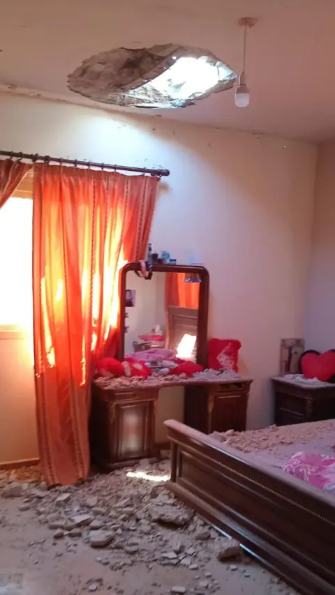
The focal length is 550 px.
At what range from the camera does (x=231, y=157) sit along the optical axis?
439cm

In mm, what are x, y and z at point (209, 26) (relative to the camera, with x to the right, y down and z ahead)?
(200, -1285, 2598)

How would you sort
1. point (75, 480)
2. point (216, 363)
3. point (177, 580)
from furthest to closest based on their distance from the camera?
point (216, 363) > point (75, 480) > point (177, 580)

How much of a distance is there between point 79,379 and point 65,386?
9 cm

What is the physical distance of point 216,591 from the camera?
7.43 feet

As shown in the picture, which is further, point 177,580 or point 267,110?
point 267,110

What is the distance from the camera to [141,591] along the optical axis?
2.28 meters

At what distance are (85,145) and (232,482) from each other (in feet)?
7.93

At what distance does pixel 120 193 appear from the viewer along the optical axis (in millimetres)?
3824

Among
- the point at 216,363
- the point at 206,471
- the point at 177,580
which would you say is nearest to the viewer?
the point at 177,580

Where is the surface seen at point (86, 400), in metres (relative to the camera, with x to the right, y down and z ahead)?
(-0.54, 0.68, 3.65)

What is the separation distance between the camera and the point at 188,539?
2.69 meters

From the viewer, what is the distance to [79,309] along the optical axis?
11.8 feet

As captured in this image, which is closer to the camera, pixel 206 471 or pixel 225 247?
pixel 206 471

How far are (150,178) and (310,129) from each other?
1378mm

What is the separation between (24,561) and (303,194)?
3.57 meters

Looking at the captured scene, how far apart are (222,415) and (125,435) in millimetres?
775

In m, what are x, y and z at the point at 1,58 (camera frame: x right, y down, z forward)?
(-0.93, -1.33, 3.06)

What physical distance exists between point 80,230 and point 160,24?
1493 millimetres

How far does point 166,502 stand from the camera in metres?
3.10

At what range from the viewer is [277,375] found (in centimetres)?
469

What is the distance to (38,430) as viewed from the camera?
3.50 meters

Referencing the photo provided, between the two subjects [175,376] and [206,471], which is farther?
[175,376]
